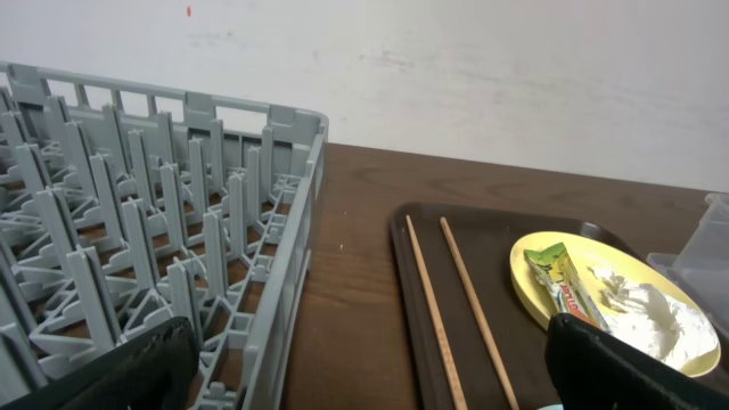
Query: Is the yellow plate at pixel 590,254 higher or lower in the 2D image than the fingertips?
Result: In the 2D image, the yellow plate at pixel 590,254 appears higher than the fingertips.
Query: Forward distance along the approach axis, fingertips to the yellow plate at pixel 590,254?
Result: 0.29 m more.
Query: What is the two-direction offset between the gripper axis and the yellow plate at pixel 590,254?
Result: It's 0.26 m to the right and 0.17 m down in the gripper's frame.
